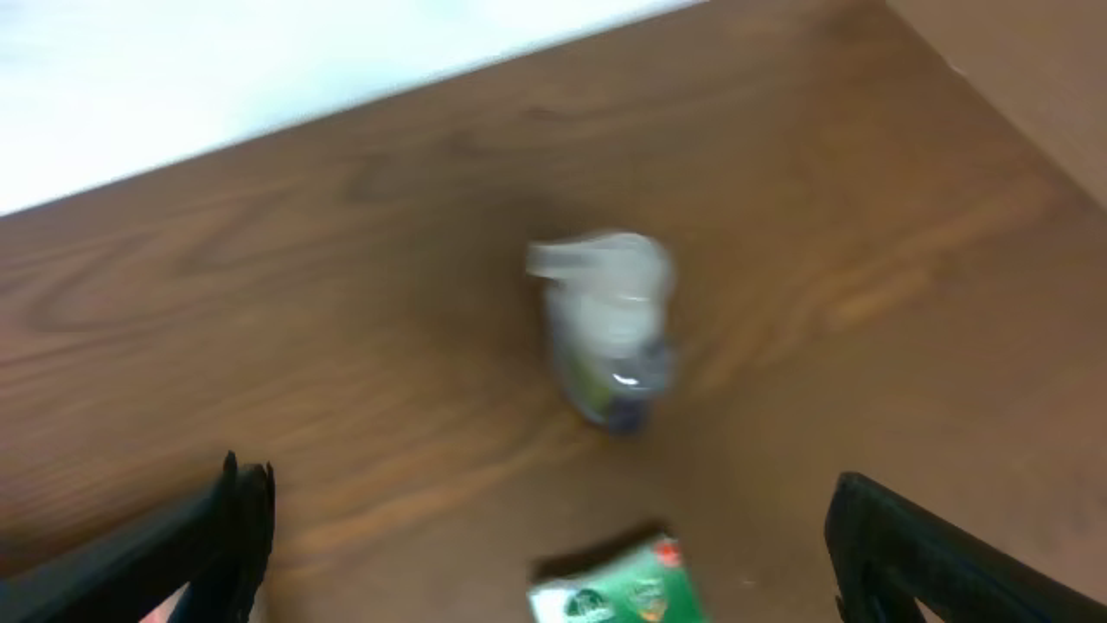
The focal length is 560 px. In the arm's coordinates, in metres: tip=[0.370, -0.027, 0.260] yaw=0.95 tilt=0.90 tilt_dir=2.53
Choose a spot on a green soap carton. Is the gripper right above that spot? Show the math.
Green soap carton: pixel (632, 589)
Going straight down, the gripper lands at: (556, 571)
Error right in the image ≈ 0.042 m
Error up in the image ≈ -0.009 m
Image right, in the arm's axes = (cos(yaw), sin(yaw)) = (cos(0.95), sin(0.95)) = (0.582, 0.813)
Image up, in the arm's axes = (-sin(yaw), cos(yaw)) = (-0.813, 0.582)
Move = error right * image right + error up * image up = 0.042 * (0.582, 0.813) + (-0.009) * (-0.813, 0.582) = (0.032, 0.029) m
Goal = tip + move = (0.370, -0.027) + (0.032, 0.029) = (0.402, 0.002) m
Length of the move = sqrt(0.032^2 + 0.029^2) = 0.043 m
Lined up (within 0.02 m)? 0.043 >= 0.02, so no
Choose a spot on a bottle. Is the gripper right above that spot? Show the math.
Bottle: pixel (609, 269)
Going straight down, the gripper lands at: (556, 571)
Error right in the image ≈ 0.024 m
Error up in the image ≈ 0.111 m
Image right, in the arm's axes = (cos(yaw), sin(yaw)) = (cos(0.95), sin(0.95)) = (0.582, 0.813)
Image up, in the arm's axes = (-sin(yaw), cos(yaw)) = (-0.813, 0.582)
Move = error right * image right + error up * image up = 0.024 * (0.582, 0.813) + 0.111 * (-0.813, 0.582) = (-0.076, 0.084) m
Goal = tip + move = (0.370, -0.027) + (-0.076, 0.084) = (0.294, 0.057) m
Length of the move = sqrt((-0.076)^2 + 0.084^2) = 0.113 m
Lined up (within 0.02 m)? 0.113 >= 0.02, so no
